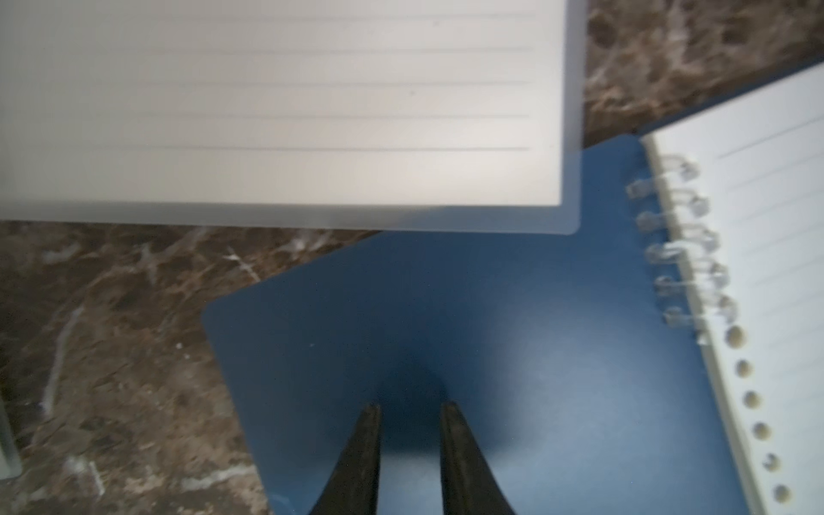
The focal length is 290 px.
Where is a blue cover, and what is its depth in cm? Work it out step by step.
Pixel: (513, 324)
Edge pixels: (251, 450), (670, 329)
Apparent size = √((670 − 251)² + (450 − 329)²) = 436 px
True size ≈ 14.5 cm
Depth = focal length × true size / apparent size = 290 × 14.5 / 436 = 9.6 cm
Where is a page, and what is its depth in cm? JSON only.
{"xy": [339, 102], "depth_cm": 8.6}
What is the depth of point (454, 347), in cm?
9.4
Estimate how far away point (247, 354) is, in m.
0.099
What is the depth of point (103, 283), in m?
0.099
